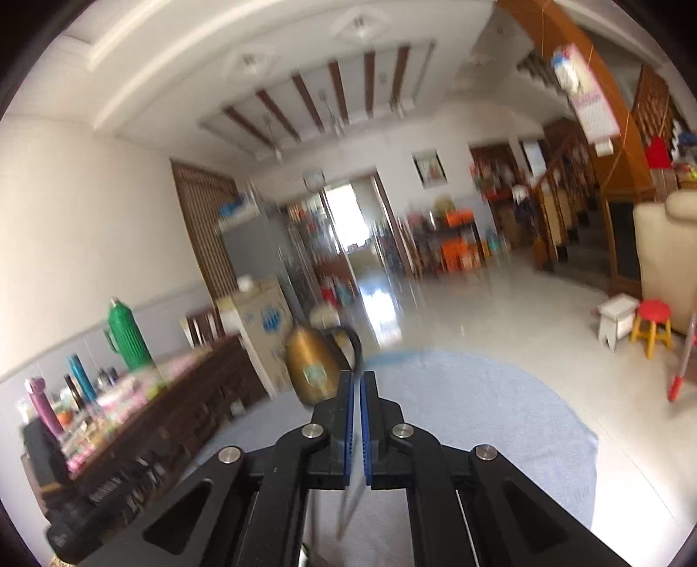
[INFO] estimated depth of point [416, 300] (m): 3.3
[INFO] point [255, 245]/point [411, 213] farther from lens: point [411, 213]
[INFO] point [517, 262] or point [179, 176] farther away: point [517, 262]
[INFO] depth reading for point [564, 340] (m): 1.4
